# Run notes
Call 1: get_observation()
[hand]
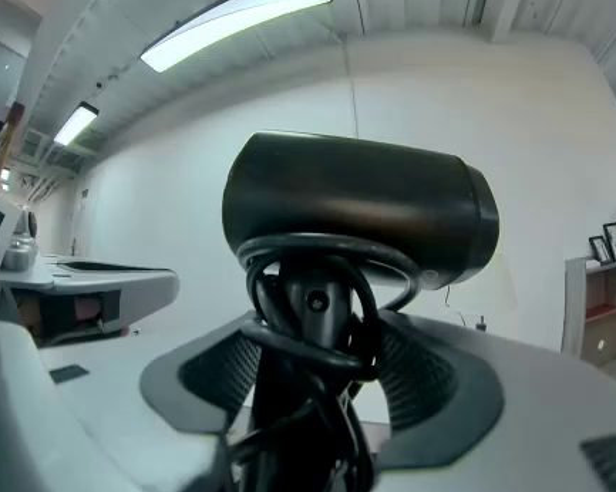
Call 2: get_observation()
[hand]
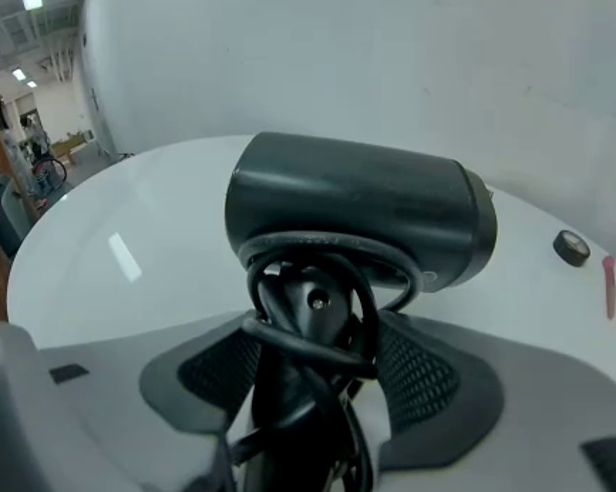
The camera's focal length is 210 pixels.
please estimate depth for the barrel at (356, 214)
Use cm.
Maybe 8.4 cm.

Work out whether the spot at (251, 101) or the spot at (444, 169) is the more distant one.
The more distant is the spot at (251, 101).

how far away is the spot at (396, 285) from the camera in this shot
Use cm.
Estimated at 10.3 cm.

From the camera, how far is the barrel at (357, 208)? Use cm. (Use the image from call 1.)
Depth: 8.2 cm.

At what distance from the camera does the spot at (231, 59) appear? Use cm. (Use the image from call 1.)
Depth: 117.5 cm.

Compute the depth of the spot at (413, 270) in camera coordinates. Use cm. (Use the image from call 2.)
It's 8.9 cm away.

